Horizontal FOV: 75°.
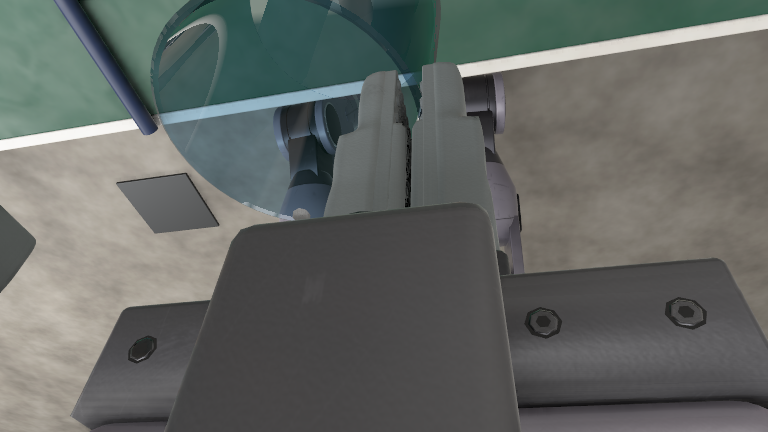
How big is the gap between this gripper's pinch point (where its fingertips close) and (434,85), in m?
0.021

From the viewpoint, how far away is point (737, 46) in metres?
1.226

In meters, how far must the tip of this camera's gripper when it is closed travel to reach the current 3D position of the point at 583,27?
0.261

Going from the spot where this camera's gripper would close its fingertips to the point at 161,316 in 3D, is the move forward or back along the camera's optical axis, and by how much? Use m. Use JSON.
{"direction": "back", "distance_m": 0.072}

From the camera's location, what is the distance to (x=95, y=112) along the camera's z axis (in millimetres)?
432

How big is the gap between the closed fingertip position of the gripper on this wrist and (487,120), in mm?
721

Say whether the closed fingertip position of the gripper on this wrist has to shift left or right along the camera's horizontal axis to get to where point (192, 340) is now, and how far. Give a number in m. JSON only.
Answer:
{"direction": "left", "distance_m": 0.040}

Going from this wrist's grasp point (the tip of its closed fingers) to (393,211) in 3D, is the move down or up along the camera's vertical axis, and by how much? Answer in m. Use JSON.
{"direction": "down", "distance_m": 0.033}

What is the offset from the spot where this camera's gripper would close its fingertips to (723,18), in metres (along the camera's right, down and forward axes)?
(0.226, -0.103, 0.192)

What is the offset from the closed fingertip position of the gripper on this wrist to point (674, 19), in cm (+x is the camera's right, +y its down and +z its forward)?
(19.3, -10.4, 19.4)

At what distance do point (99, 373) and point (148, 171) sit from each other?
67.79 inches

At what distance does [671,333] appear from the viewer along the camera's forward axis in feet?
0.206

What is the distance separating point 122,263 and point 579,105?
1770 mm

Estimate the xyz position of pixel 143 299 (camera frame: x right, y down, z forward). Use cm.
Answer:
(-104.6, 36.3, 216.7)

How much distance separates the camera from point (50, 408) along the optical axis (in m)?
3.091

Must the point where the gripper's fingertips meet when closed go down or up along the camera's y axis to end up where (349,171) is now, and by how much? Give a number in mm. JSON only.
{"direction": "down", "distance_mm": 24}

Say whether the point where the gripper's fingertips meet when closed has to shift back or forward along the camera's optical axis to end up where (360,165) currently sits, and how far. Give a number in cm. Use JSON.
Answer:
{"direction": "back", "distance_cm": 3.9}

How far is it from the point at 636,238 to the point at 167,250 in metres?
1.720

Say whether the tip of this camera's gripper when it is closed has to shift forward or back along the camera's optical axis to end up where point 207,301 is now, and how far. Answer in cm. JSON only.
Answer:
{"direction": "back", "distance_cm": 7.1}

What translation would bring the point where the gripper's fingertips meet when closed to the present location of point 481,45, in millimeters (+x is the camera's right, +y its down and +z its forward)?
(62, -93, 215)
